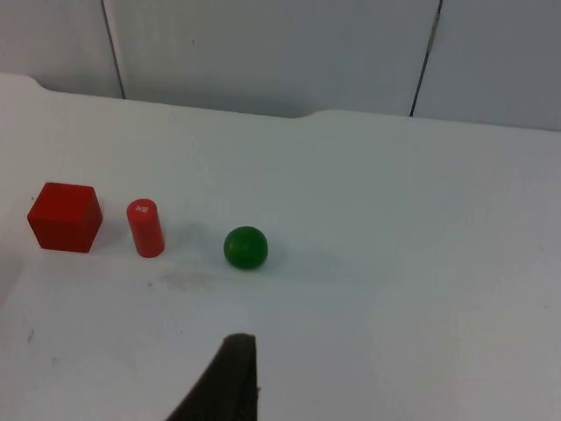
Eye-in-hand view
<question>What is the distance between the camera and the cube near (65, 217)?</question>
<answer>about 20.5 inches</answer>
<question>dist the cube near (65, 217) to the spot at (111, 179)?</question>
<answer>about 4.6 inches</answer>
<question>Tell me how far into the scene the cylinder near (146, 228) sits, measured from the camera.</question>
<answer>about 20.4 inches</answer>
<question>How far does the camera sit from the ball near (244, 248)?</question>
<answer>about 20.6 inches</answer>
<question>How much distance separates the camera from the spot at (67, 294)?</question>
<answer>about 20.5 inches</answer>
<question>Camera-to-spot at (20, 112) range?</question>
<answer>about 27.6 inches</answer>
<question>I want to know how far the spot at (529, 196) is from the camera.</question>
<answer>about 24.8 inches</answer>
